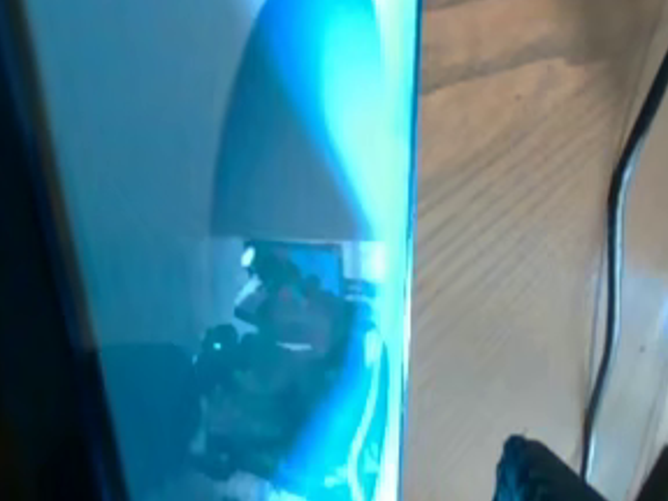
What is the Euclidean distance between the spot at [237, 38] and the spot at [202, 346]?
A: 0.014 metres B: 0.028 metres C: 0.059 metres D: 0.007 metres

B

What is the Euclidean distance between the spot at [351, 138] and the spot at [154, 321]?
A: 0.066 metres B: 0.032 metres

B

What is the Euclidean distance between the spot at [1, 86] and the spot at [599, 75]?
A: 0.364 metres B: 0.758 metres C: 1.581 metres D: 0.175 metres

D

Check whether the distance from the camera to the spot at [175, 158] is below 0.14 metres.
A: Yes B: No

A

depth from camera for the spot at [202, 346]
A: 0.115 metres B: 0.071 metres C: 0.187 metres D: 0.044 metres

B

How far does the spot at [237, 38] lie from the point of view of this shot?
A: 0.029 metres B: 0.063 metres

B

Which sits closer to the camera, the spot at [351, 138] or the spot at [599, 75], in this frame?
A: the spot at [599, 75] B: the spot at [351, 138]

B

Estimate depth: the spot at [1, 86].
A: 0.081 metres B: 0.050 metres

B

